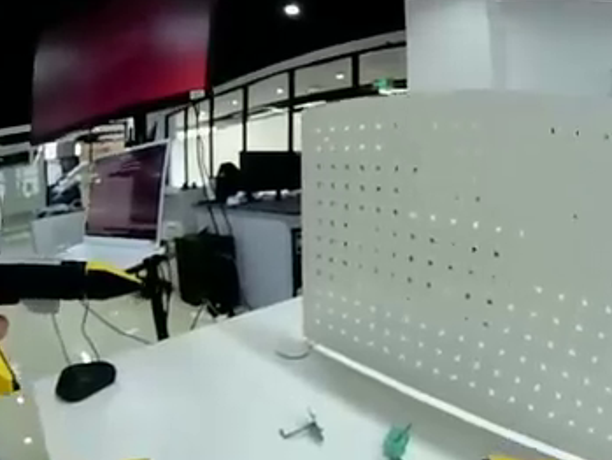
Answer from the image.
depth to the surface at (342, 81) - 417 cm
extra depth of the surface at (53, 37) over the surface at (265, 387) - 25 cm
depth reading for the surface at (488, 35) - 219 cm
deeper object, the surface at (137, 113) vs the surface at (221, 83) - the surface at (221, 83)
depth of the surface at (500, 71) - 233 cm
